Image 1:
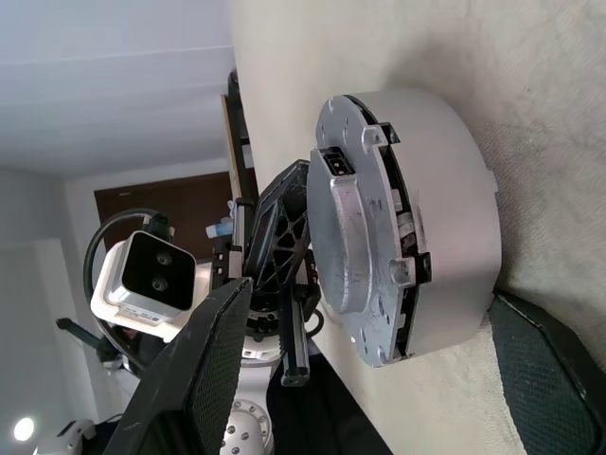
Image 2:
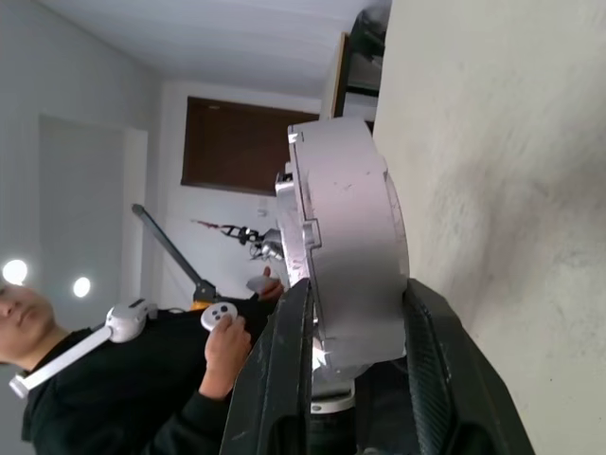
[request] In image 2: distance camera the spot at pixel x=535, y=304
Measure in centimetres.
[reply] Relative to the camera, the spot at pixel x=535, y=304 sits at a depth of 18.9 cm.
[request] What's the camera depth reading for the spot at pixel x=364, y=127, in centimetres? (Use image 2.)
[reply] The camera's distance to the spot at pixel x=364, y=127 comes out to 11.0 cm.
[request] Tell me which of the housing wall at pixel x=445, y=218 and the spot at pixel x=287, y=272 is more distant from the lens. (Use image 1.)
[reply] As for the housing wall at pixel x=445, y=218 and the spot at pixel x=287, y=272, the farther away is the spot at pixel x=287, y=272.
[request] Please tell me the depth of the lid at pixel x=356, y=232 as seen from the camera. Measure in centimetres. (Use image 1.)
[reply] Looking through the camera, the lid at pixel x=356, y=232 is about 9.6 cm away.
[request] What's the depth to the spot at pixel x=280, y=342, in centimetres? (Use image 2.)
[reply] Seen from the camera, the spot at pixel x=280, y=342 lies at a depth of 7.5 cm.
